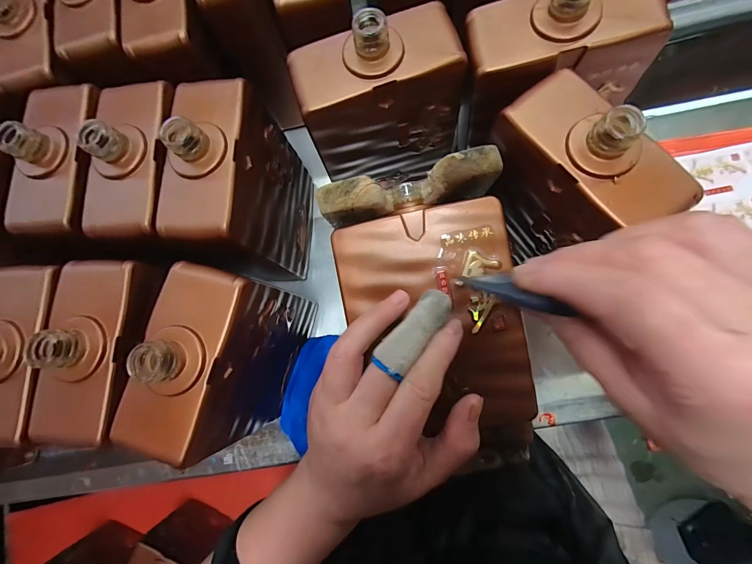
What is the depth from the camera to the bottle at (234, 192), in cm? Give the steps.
Opposite edges: (241, 79), (241, 274)
Actual size parallel to the image plane ≈ 15.6 cm
Apparent size = 274 - 79 = 195 px
Focal length ≈ 330 px
Distance = focal length · actual size / apparent size = 330 · 15.6 / 195 = 26.4 cm
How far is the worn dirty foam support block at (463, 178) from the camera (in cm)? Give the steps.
Opposite edges: (423, 184), (503, 166)
Actual size parallel to the image plane ≈ 5.5 cm
Apparent size = √((503 - 423)² + (184 - 166)²) = 82 px
Distance = focal length · actual size / apparent size = 330 · 5.5 / 82 = 22.1 cm
